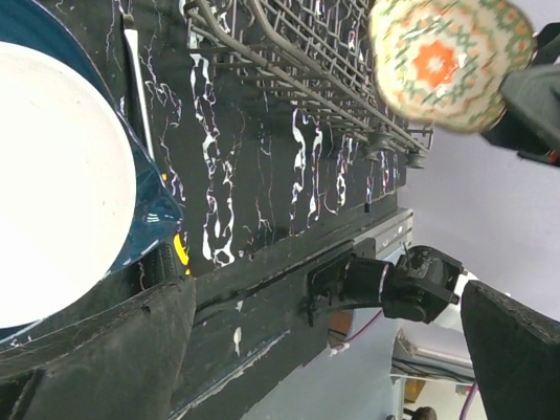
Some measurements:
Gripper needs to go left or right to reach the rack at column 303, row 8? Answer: Left, that's it.
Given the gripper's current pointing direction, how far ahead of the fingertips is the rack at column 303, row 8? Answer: The rack at column 303, row 8: 366 mm.
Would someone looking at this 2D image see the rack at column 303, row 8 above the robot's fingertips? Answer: Yes.
